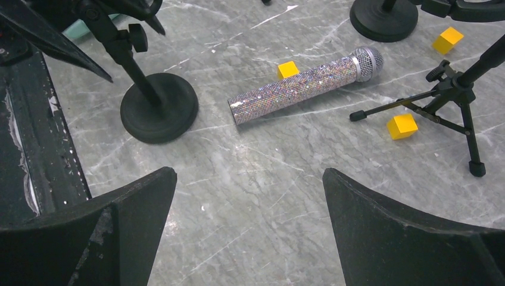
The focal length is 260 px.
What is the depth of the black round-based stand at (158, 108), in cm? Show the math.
True span ≈ 11.3 cm
Endpoints: (126, 130), (191, 87)
Apparent span = √((191 − 126)² + (130 − 87)²) = 78 px
Distance from the camera = focal length × true span / apparent span = 260 × 11.3 / 78 = 37.7 cm
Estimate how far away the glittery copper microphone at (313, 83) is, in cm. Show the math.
True span ≈ 22.4 cm
Endpoints: (233, 115), (382, 56)
Apparent span = √((382 − 233)² + (115 − 56)²) = 160 px
Distance from the camera = focal length × true span / apparent span = 260 × 22.4 / 160 = 36.4 cm
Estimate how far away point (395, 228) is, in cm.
7.2
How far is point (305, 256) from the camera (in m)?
0.31
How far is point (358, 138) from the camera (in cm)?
36.5
